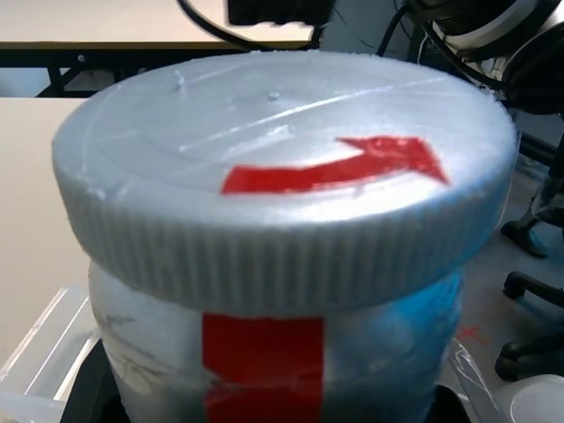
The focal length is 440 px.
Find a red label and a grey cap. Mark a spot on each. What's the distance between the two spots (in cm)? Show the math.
Red label: at (385, 155), depth ≈ 5.7 cm
Grey cap: at (274, 184), depth ≈ 5.4 cm
Difference across the image ≈ 1.5 cm
Depth difference = 5.7 − 5.4 = 0.3 cm
Total distance = √(difference across the image² + depth difference²) = √(1.5² + 0.3²) = 1.5 cm
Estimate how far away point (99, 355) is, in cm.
9.3
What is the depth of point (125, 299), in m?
0.07
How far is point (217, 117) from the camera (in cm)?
6.6
